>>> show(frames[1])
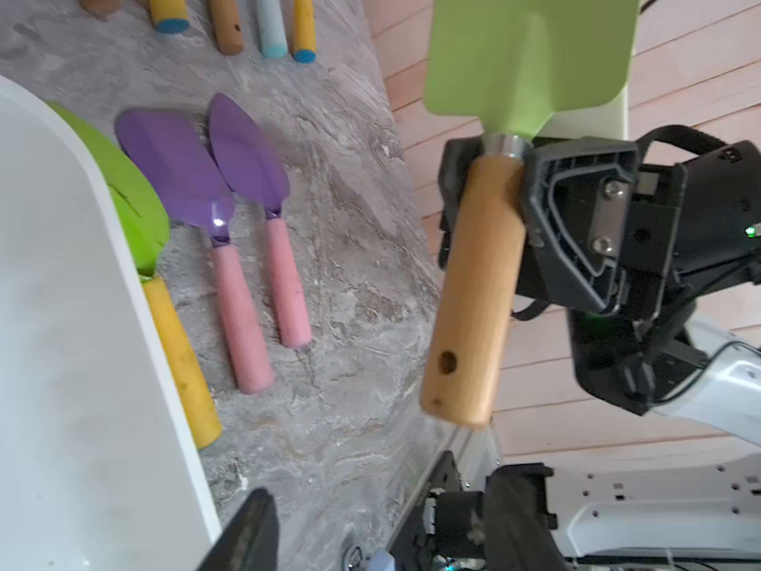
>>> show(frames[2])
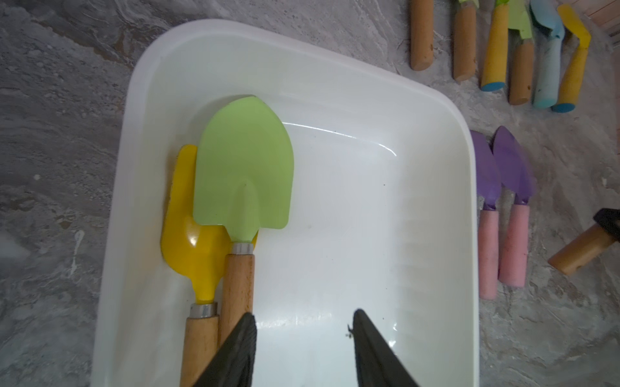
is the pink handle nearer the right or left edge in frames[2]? right
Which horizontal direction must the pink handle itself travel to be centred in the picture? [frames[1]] right
